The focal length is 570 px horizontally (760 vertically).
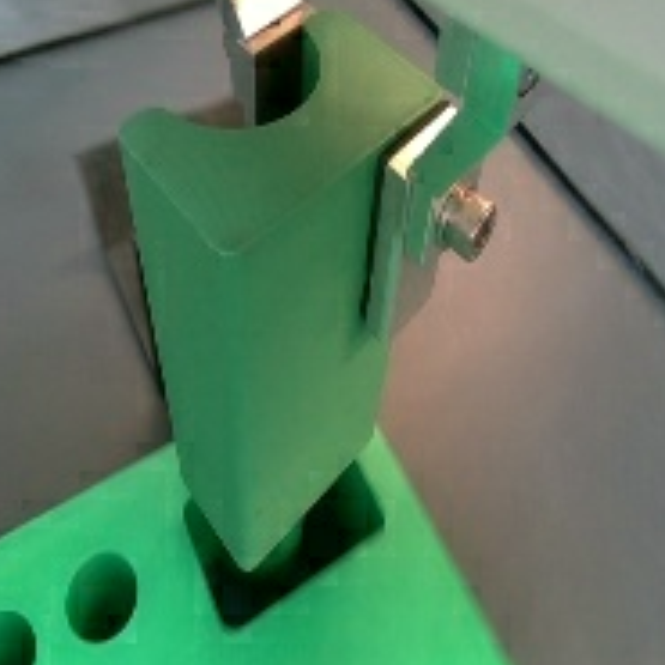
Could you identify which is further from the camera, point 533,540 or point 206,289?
point 533,540

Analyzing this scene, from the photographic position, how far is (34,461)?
239 millimetres

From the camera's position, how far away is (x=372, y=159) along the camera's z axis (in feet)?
0.374

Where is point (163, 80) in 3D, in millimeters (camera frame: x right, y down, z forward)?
(-117, -130, 385)

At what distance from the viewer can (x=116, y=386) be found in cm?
26.3

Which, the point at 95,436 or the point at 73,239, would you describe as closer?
the point at 95,436

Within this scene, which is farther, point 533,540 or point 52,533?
point 533,540

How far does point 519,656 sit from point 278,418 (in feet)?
0.494

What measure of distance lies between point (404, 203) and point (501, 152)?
298 millimetres

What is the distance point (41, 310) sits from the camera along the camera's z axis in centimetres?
27.9

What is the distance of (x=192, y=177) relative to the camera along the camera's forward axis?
0.345 feet

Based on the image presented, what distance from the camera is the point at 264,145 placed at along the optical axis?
0.111 m

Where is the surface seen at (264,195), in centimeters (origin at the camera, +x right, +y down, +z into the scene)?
(-1.3, -1.9, 10.4)

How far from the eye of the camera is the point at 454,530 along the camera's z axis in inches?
9.83

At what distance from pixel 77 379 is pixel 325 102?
19.3cm

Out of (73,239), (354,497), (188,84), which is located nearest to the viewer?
(354,497)

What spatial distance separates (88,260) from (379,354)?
202 millimetres

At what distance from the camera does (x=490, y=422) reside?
0.280 meters

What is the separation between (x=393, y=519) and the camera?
195 mm

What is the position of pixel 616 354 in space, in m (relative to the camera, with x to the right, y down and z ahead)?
(0.152, 0.009, 0.311)

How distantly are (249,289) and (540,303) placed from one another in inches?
10.07

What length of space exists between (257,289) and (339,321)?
3.5cm

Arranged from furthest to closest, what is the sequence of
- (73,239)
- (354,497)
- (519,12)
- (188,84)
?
1. (188,84)
2. (73,239)
3. (354,497)
4. (519,12)
